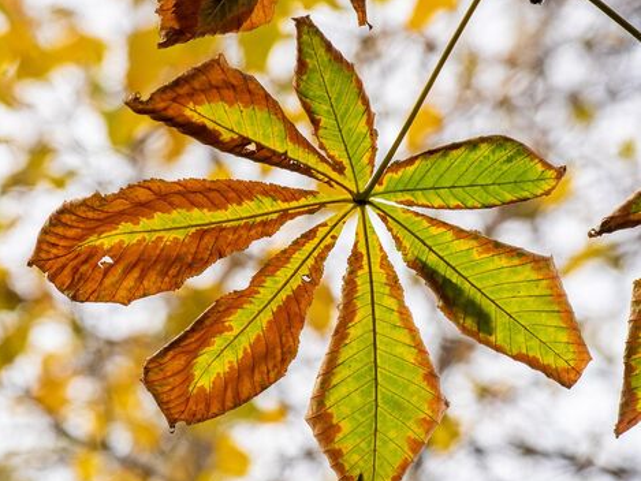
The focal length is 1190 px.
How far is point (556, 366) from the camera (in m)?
0.590
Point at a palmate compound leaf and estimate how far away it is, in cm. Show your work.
Location: (279, 297)
Opposite edges: (66, 207), (582, 346)
Apparent size = sqrt((582 - 66)**2 + (346 - 207)**2) = 534 px
Physical size ~ 26.9 cm
Distance = focal length * physical size / apparent size = 1190 * 26.9 / 534 = 59.9 cm
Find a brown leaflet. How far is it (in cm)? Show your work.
Location: (152, 248)
Opposite edges: (32, 264), (313, 196)
Apparent size = sqrt((313 - 32)**2 + (264 - 196)**2) = 289 px
Physical size ~ 14.3 cm
Distance = focal length * physical size / apparent size = 1190 * 14.3 / 289 = 58.9 cm
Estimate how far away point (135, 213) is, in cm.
58.4
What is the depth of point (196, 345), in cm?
59.2
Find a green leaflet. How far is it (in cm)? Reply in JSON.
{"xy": [375, 384], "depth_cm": 60.3}
